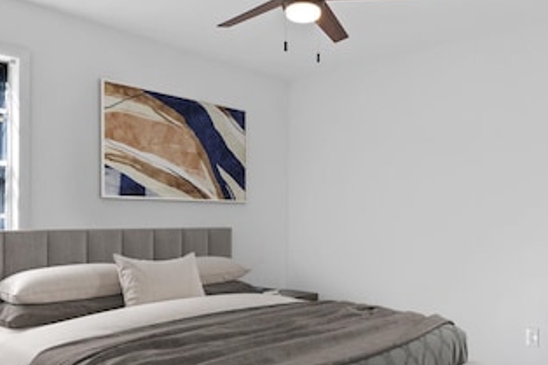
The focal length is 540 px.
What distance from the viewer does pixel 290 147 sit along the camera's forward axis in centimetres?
535

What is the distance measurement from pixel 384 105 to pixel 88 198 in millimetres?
2408

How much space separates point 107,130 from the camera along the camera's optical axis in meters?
4.08

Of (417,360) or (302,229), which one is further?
(302,229)

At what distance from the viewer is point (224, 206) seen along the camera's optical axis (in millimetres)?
4828

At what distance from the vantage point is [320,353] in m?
2.32

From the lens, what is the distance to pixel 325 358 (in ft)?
7.31

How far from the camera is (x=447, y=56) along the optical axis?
4.11 metres

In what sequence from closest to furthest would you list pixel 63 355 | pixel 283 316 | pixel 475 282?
1. pixel 63 355
2. pixel 283 316
3. pixel 475 282

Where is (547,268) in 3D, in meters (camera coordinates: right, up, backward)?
(1.85, -0.58, -3.46)

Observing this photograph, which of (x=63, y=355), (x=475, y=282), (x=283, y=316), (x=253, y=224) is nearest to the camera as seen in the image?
(x=63, y=355)

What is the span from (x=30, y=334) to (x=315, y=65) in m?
3.14

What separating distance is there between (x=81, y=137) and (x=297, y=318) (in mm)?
2042

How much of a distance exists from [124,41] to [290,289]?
8.48 ft

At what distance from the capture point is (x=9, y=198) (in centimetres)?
370

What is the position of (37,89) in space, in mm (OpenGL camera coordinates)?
(-1518, 590, -3806)

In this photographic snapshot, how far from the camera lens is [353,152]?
15.7 feet

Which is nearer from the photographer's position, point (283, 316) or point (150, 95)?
point (283, 316)

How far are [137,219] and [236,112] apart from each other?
1.31 metres

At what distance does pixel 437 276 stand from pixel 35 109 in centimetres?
307

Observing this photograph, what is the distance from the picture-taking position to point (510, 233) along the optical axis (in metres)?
3.67

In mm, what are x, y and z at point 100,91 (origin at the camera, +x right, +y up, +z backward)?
(-1203, 628, -4069)

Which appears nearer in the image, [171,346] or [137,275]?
[171,346]
